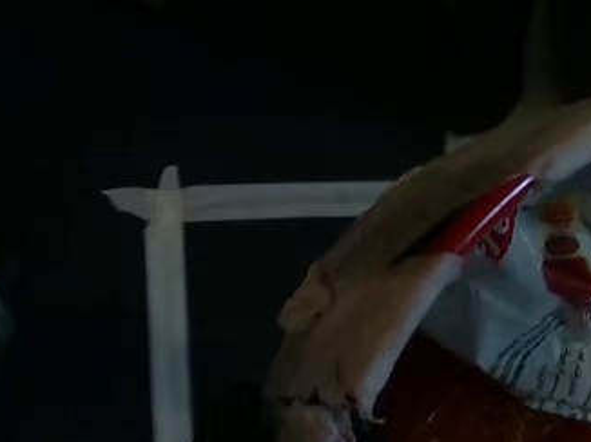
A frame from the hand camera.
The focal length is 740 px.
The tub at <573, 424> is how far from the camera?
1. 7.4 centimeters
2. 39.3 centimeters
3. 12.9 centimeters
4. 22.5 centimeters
3
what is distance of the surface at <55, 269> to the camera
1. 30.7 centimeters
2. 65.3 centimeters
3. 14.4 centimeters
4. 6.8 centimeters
2
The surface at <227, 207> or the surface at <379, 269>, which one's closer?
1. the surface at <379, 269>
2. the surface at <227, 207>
1
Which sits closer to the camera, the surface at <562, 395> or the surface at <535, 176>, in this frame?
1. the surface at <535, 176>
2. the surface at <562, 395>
1
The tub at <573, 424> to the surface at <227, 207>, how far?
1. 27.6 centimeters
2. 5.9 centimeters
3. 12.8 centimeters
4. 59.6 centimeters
4
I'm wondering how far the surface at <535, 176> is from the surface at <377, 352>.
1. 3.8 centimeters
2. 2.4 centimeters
2
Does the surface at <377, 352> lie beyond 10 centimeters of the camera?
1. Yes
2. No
2
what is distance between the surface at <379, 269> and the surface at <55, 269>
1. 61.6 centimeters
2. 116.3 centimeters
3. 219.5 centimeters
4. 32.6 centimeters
1
